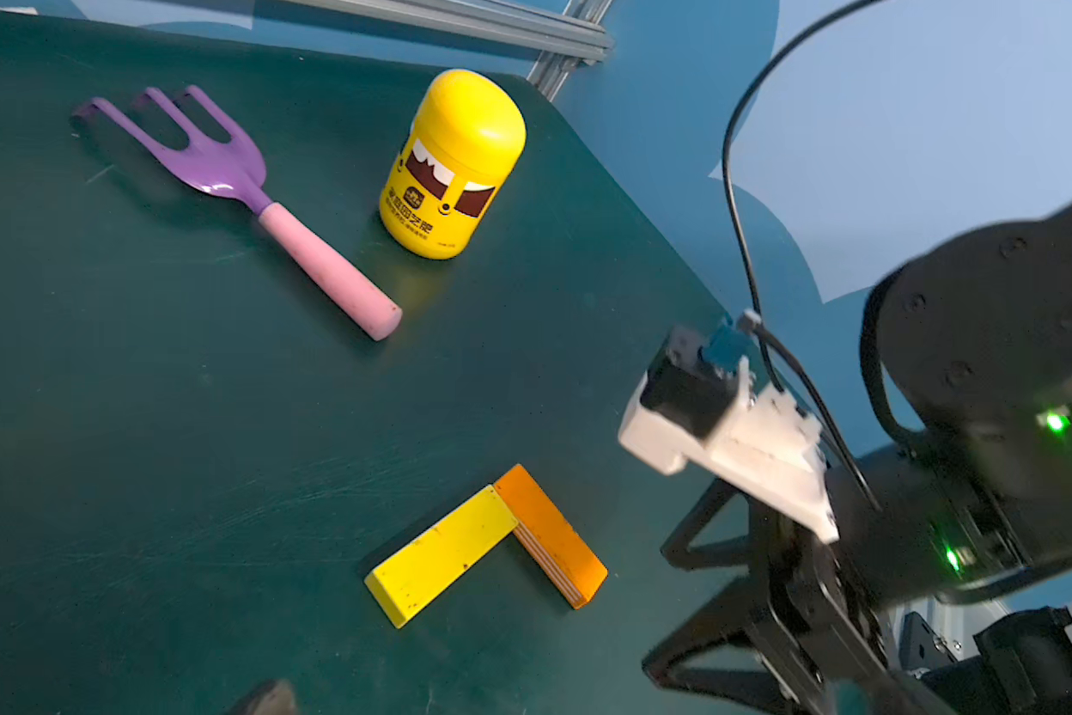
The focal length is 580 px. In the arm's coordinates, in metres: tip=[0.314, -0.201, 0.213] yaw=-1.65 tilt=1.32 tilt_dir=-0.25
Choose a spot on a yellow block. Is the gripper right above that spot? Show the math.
Yellow block: pixel (418, 572)
Where the gripper would land: below the image
Gap right in the image ≈ 0.025 m
Gap up in the image ≈ 0.097 m
Image right, in the arm's axes = (cos(yaw), sin(yaw)) = (cos(-1.65), sin(-1.65)) = (-0.079, -0.997)
Image up, in the arm's axes = (-sin(yaw), cos(yaw)) = (0.997, -0.079)
Move = gap right × image right + gap up × image up = 0.025 × (-0.079, -0.997) + 0.097 × (0.997, -0.079) = (0.095, -0.033) m
New position = tip + move = (0.314, -0.201) + (0.095, -0.033) = (0.409, -0.234) m
Length of the move = √(0.095² + (-0.033)²) = 0.101 m
Lined up (within 0.02 m)? 0.101 ≥ 0.02, so no
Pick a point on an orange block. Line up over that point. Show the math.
Orange block: pixel (545, 529)
Where the gripper would land: below the image
Gap right in the image ≈ 0.094 m
Gap up in the image ≈ 0.140 m
Image right, in the arm's axes = (cos(yaw), sin(yaw)) = (cos(-1.65), sin(-1.65)) = (-0.079, -0.997)
Image up, in the arm's axes = (-sin(yaw), cos(yaw)) = (0.997, -0.079)
Move = gap right × image right + gap up × image up = 0.094 × (-0.079, -0.997) + 0.140 × (0.997, -0.079) = (0.132, -0.105) m
New position = tip + move = (0.314, -0.201) + (0.132, -0.105) = (0.446, -0.306) m
Length of the move = √(0.132² + (-0.105)²) = 0.169 m
Lined up already (within 0.02 m)? 0.169 ≥ 0.02, so no
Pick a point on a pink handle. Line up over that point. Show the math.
Pink handle: pixel (362, 300)
Where the gripper would land: below the image
Gap right in the image ≈ -0.046 m
Gap up in the image ≈ 0.234 m
Image right, in the arm's axes = (cos(yaw), sin(yaw)) = (cos(-1.65), sin(-1.65)) = (-0.079, -0.997)
Image up, in the arm's axes = (-sin(yaw), cos(yaw)) = (0.997, -0.079)
Move = gap right × image right + gap up × image up = -0.046 × (-0.079, -0.997) + 0.234 × (0.997, -0.079) = (0.237, 0.027) m
New position = tip + move = (0.314, -0.201) + (0.237, 0.027) = (0.551, -0.174) m
Length of the move = √(0.237² + 0.027²) = 0.239 m
Lined up already (within 0.02 m)? 0.239 ≥ 0.02, so no
